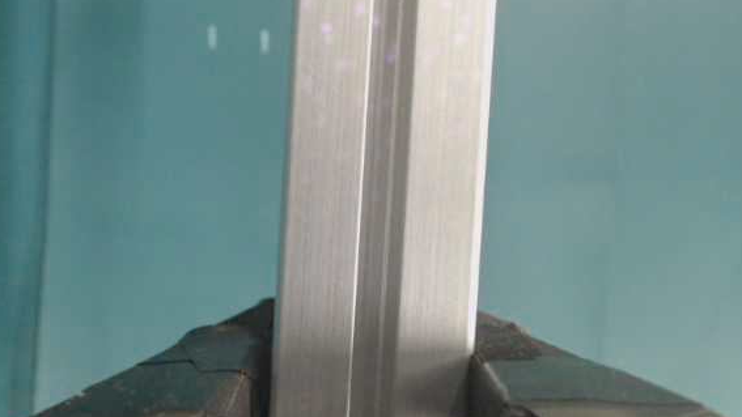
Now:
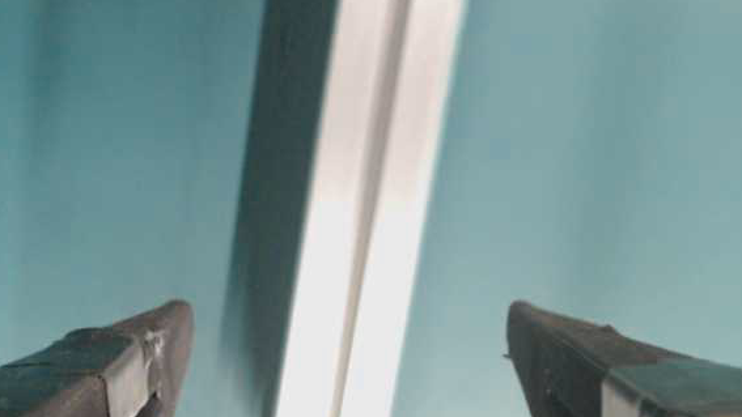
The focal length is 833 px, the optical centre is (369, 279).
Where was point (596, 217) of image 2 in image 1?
[501, 255]
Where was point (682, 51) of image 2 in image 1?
[544, 160]
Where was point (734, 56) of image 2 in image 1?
[575, 161]
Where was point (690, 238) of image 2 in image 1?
[558, 265]
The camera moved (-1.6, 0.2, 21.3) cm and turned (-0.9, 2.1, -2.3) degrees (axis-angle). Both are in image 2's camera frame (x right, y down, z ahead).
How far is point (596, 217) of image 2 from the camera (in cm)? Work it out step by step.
In image 1: (501, 255)
Lens distortion: small
With the camera's turn undone = (501, 255) rotated by (0.9, -2.1, 2.3) degrees = (471, 247)
Disparity in x = 471 − 596 = -125 px
Pixels from centre = 471 − 369 = 102 px
Depth = (focal length × move right − pixels from centre × move ahead) ÷ disparity = (833 × (-1.6) − 102 × 21.3) ÷ (-125) = (-1332.8 − 2172.6) ÷ (-125) = -3505.4 ÷ (-125) = 28.0 cm
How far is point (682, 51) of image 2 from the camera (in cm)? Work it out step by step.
In image 1: (544, 160)
Lens distortion: small
With the camera's turn undone = (544, 160) rotated by (0.9, -2.1, 2.3) degrees = (518, 154)
Disparity in x = 518 − 682 = -164 px
Pixels from centre = 518 − 369 = 149 px
Depth = (focal length × move right − pixels from centre × move ahead) ÷ disparity = (833 × (-1.6) − 149 × 21.3) ÷ (-164) = (-1332.8 − 3173.7) ÷ (-164) = -4506.5 ÷ (-164) = 27.5 cm
